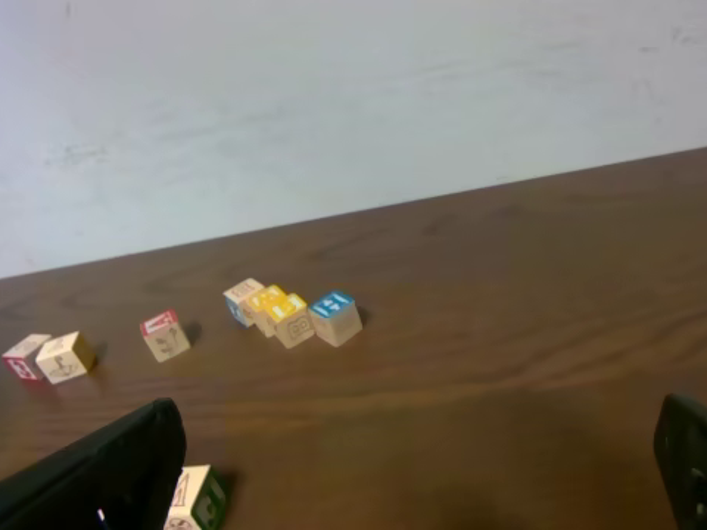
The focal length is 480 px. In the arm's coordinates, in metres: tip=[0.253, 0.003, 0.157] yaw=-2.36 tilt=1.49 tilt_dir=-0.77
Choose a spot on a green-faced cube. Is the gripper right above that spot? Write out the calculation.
Green-faced cube: at (199, 501)
Going straight down, the gripper lands: below the picture
Offset right in the picture ≈ -0.149 m
Offset up in the picture ≈ 0.097 m
Picture right, in the arm's axes = (cos(yaw), sin(yaw)) = (cos(-2.36), sin(-2.36)) = (-0.710, -0.704)
Picture up, in the arm's axes = (-sin(yaw), cos(yaw)) = (0.704, -0.710)
Move = offset right * picture right + offset up * picture up = -0.149 * (-0.710, -0.704) + 0.097 * (0.704, -0.710) = (0.174, 0.036) m
New position = tip + move = (0.253, 0.003) + (0.174, 0.036) = (0.427, 0.039) m
Length of the move = sqrt(0.174^2 + 0.036^2) = 0.178 m
Lined up (within 0.02 m)? 0.178 >= 0.02, so no
